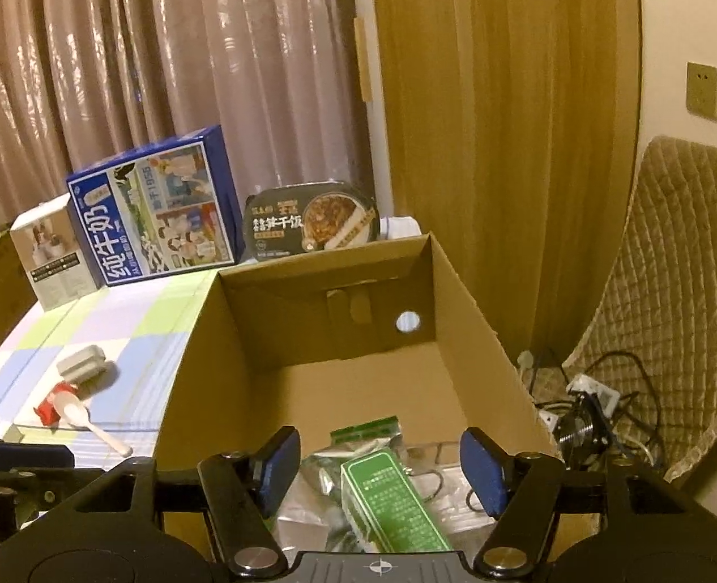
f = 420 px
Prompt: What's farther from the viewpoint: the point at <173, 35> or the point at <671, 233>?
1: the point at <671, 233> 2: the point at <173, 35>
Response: 2

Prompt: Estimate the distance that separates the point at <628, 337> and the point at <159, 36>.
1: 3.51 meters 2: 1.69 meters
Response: 2

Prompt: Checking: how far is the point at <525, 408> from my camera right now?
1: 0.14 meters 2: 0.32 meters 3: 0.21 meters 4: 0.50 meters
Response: 3

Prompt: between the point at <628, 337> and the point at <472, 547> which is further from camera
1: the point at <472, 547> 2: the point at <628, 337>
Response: 2

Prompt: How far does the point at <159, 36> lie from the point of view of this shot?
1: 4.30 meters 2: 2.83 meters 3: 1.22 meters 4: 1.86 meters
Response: 3

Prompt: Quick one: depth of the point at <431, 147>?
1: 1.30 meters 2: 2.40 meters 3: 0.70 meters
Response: 3

